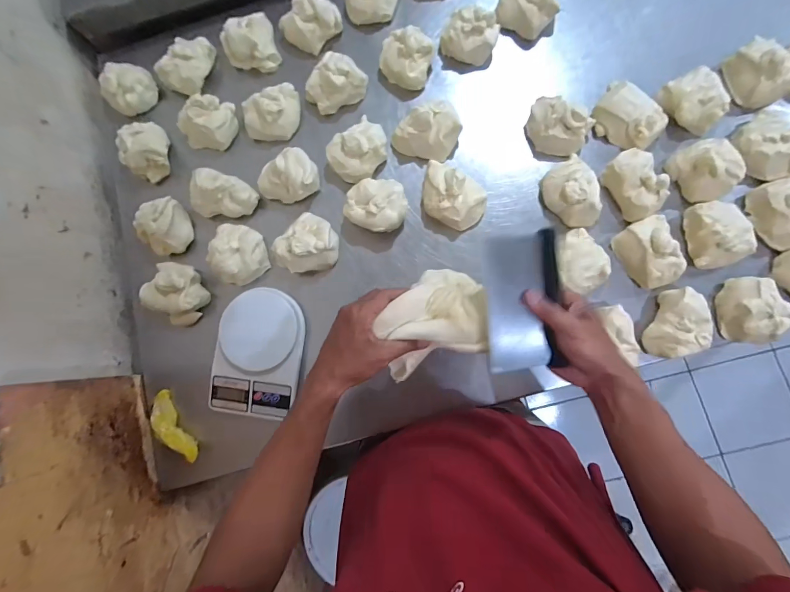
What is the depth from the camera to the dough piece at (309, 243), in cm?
62.4
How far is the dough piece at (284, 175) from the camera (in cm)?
65.0
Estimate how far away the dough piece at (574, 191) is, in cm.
60.5
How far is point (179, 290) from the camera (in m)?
0.60
